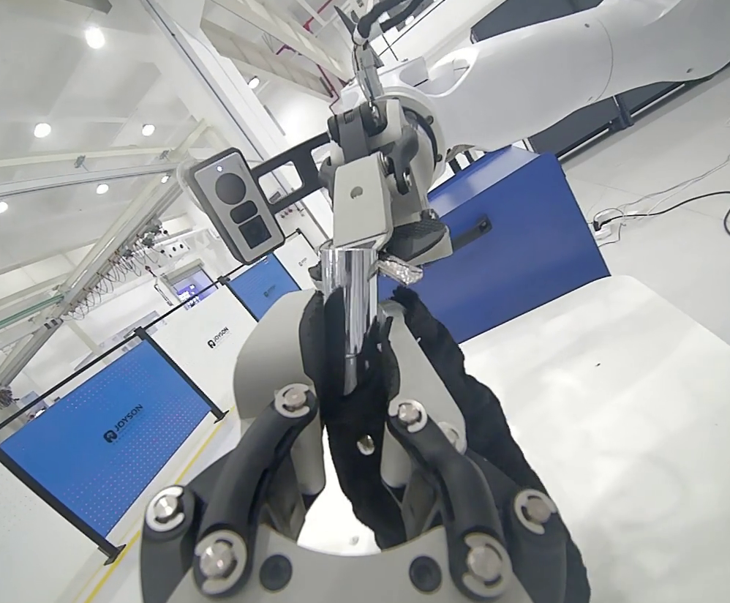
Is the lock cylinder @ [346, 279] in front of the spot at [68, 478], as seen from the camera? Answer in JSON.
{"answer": true}
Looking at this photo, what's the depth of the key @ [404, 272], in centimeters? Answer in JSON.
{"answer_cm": 13.0}
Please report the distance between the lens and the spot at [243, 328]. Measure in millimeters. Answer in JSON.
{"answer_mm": 4524}
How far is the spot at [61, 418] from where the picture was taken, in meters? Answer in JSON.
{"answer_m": 2.347}
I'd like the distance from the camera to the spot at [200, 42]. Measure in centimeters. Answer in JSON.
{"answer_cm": 412.6}
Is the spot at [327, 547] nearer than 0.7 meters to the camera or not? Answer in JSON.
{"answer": true}
